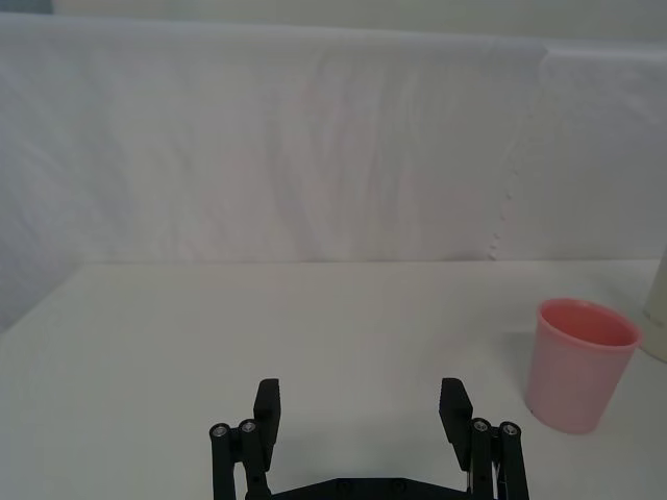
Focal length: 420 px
the cup lid at (579, 363) z distance from camera: 29.9 cm.
point (41, 34) distance to camera: 45.0 cm.
point (45, 405) distance to camera: 33.6 cm.
point (233, 230) distance from viewpoint: 57.7 cm.
point (340, 231) z-depth: 59.3 cm.
point (566, 485) distance from lens: 28.2 cm.
nearer the camera, point (523, 94) or point (649, 473): Point (649, 473).
the cup lid at (579, 363)–point (45, 405) distance: 42.1 cm.
